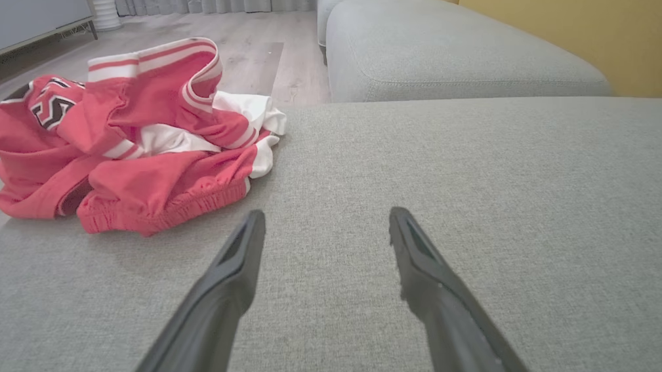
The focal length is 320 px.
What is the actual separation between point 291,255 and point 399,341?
86 millimetres

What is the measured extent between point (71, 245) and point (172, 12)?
3.922 metres

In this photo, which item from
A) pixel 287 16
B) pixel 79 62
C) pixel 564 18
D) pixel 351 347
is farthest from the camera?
pixel 287 16

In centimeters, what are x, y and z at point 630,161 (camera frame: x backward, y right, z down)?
(-29.7, 28.3, -2.3)

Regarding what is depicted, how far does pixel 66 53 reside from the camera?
2.128 metres

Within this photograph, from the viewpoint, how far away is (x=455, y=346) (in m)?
0.064

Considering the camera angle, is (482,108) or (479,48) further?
(479,48)

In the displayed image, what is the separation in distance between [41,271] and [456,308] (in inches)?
10.84

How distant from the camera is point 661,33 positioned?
608 mm

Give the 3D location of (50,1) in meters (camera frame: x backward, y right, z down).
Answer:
(-1.961, -1.807, -1.194)

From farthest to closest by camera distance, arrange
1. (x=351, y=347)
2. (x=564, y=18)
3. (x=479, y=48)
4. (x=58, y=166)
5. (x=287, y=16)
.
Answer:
(x=287, y=16) → (x=564, y=18) → (x=479, y=48) → (x=58, y=166) → (x=351, y=347)

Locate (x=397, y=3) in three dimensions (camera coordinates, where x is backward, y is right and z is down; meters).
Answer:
(-1.242, 0.258, -0.705)

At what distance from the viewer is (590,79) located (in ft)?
2.187

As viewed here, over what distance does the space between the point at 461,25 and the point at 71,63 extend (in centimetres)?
221.6

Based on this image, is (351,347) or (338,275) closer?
(351,347)

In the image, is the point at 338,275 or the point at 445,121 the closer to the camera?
the point at 338,275

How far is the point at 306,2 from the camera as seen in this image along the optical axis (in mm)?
3384

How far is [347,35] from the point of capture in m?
0.956

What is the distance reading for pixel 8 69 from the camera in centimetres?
185.4

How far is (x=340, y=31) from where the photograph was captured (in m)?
1.092

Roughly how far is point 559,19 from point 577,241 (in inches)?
36.85

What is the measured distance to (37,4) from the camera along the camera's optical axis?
6.046 feet

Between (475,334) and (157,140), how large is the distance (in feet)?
0.816
